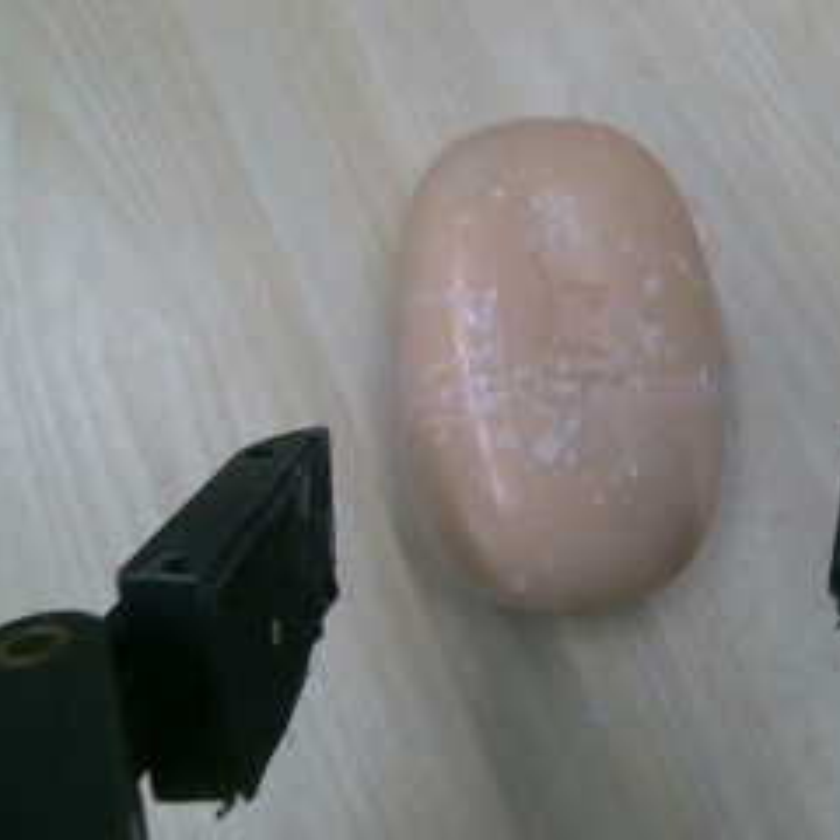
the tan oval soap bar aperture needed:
5.6 cm.
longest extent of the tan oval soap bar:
8.8 cm.
